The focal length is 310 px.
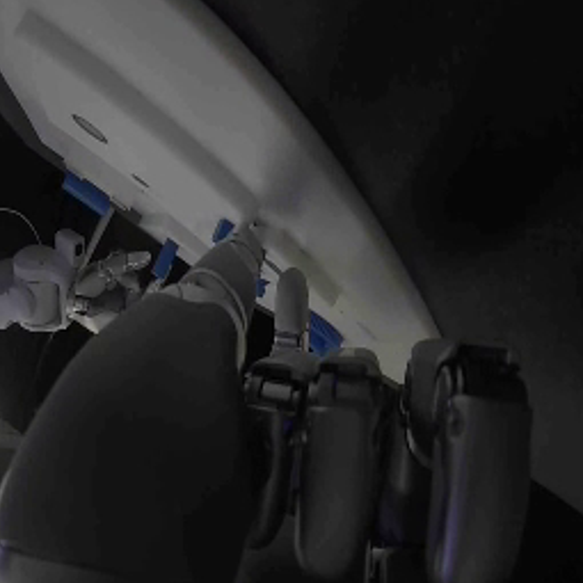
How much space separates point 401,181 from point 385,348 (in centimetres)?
13.9

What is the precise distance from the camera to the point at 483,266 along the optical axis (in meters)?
0.087

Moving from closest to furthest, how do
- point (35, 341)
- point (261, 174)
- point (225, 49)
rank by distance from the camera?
point (225, 49)
point (261, 174)
point (35, 341)

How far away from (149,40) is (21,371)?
54.88 inches

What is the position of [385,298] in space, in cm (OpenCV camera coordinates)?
(4.0, 0.2, 13.4)

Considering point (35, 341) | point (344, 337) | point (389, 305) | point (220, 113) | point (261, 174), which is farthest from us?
point (35, 341)

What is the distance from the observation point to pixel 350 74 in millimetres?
61

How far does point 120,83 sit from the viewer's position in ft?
0.285

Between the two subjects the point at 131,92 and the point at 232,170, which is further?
the point at 232,170

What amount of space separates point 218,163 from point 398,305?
0.086 metres

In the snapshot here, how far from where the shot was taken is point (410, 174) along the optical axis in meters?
0.077

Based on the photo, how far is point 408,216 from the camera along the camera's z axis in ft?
0.301

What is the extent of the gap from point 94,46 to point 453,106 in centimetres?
9.9

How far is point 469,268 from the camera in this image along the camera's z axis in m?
0.093

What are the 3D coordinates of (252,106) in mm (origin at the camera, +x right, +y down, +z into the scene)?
(-8, -37, 74)

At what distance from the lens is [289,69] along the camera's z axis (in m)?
0.068

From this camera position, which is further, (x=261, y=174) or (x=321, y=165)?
(x=261, y=174)

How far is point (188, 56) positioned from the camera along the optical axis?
0.067 metres

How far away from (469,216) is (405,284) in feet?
0.142

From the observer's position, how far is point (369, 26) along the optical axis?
49mm

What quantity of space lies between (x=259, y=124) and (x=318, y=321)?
6.80 inches

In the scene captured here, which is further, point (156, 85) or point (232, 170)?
point (232, 170)

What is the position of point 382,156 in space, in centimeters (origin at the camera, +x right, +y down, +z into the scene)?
(2.4, -2.7, 7.7)
